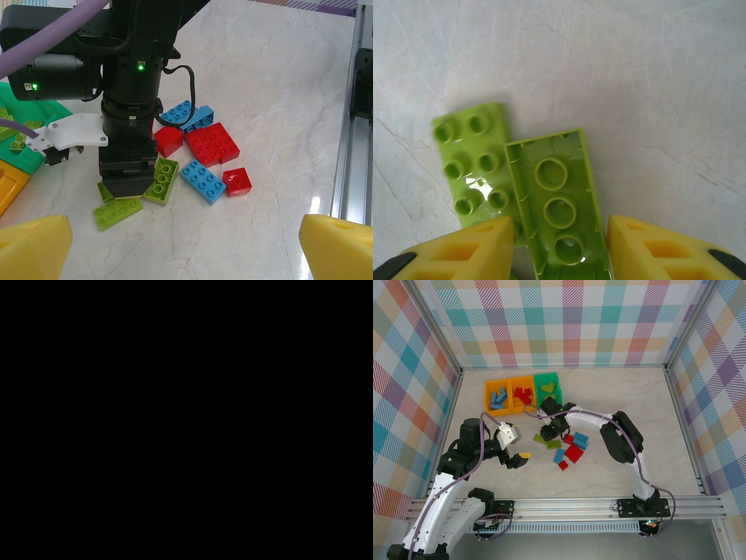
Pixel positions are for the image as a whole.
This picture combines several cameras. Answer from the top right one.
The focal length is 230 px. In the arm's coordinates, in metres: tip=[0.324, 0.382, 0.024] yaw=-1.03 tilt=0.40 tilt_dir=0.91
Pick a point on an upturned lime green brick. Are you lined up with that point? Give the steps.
Upturned lime green brick: at (554, 186)
Spot straight below the gripper: (560, 226)
Gap right in the picture ≈ -0.002 m
Gap up in the picture ≈ 0.016 m
Picture right, in the arm's axes = (cos(yaw), sin(yaw)) = (cos(-1.03), sin(-1.03)) = (0.515, -0.857)
Picture up, in the arm's axes = (-sin(yaw), cos(yaw)) = (0.857, 0.515)
Move = gap right × picture right + gap up × picture up = -0.002 × (0.515, -0.857) + 0.016 × (0.857, 0.515) = (0.013, 0.010) m
Target = tip + move = (0.324, 0.382) + (0.013, 0.010) = (0.337, 0.392) m
Length of the move = √(0.013² + 0.010²) = 0.016 m
Lined up (within 0.02 m)? 0.016 < 0.02, so yes
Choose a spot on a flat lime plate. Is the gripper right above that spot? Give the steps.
Flat lime plate: at (470, 158)
Spot straight below the gripper: (560, 226)
Gap right in the picture ≈ -0.040 m
Gap up in the picture ≈ 0.026 m
Picture right, in the arm's axes = (cos(yaw), sin(yaw)) = (cos(-1.03), sin(-1.03)) = (0.515, -0.857)
Picture up, in the arm's axes = (-sin(yaw), cos(yaw)) = (0.857, 0.515)
Move = gap right × picture right + gap up × picture up = -0.040 × (0.515, -0.857) + 0.026 × (0.857, 0.515) = (0.002, 0.048) m
Target = tip + move = (0.324, 0.382) + (0.002, 0.048) = (0.326, 0.430) m
Length of the move = √(0.002² + 0.048²) = 0.048 m
Lined up (within 0.02 m)? 0.048 ≥ 0.02, so no
